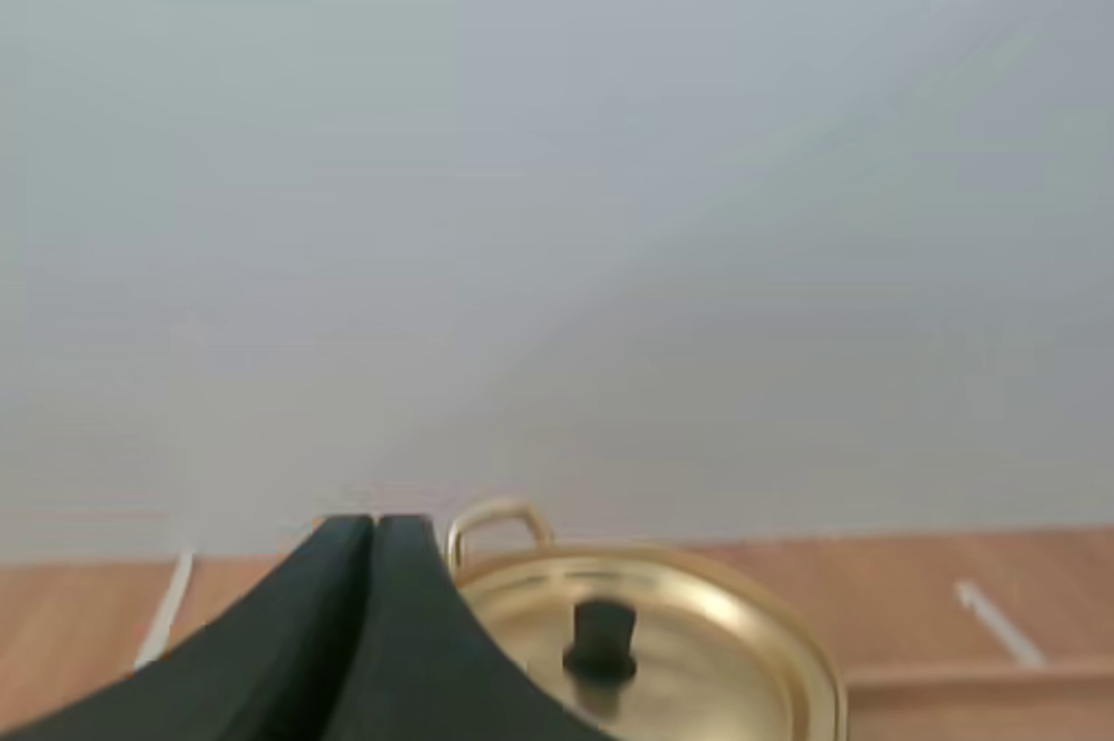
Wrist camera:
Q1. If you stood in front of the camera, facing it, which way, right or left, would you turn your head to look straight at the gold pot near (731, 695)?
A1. Left.

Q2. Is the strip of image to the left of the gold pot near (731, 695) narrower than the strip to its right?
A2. No.

